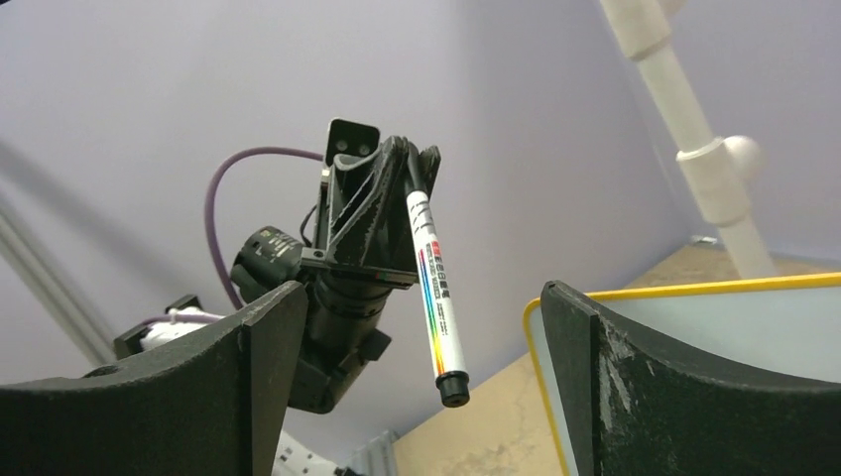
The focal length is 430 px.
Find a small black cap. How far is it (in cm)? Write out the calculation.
Position in the image: (450, 382)
Edges: (452, 372), (454, 407)
Apparent span = sqrt((454 - 452)**2 + (407 - 372)**2) = 35 px
Actual span ~ 1.1 cm
Distance = focal length * actual span / apparent span = 430 * 1.1 / 35 = 13.5 cm
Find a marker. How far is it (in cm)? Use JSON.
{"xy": [445, 344], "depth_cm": 13.7}
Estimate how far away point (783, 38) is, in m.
0.551
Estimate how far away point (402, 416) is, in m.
0.825
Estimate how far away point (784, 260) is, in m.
0.684
